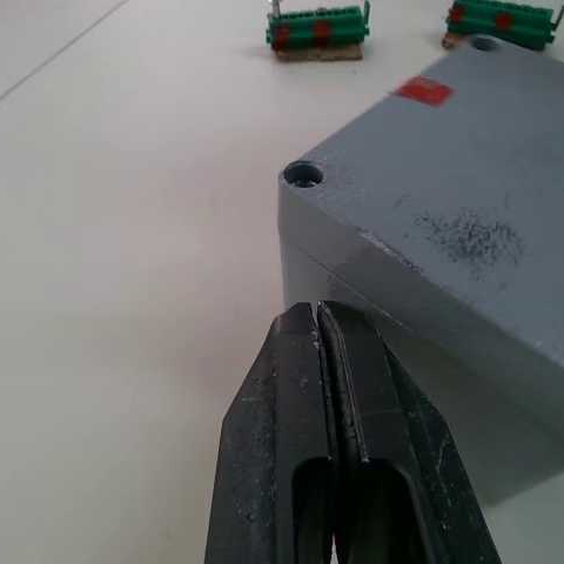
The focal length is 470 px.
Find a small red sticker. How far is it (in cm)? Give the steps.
Position in the image: (423, 89)
Opposite edges: (405, 84), (448, 97)
Apparent size = √((448 − 405)² + (97 − 84)²) = 45 px
Real size ≈ 1.0 cm
Distance = focal length × real size ÷ apparent size = 470 × 1.0 ÷ 45 = 10.4 cm
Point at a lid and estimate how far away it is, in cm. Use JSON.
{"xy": [481, 176], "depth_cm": 8.7}
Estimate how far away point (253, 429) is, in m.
0.064
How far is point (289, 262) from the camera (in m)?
0.099
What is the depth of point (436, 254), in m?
0.076
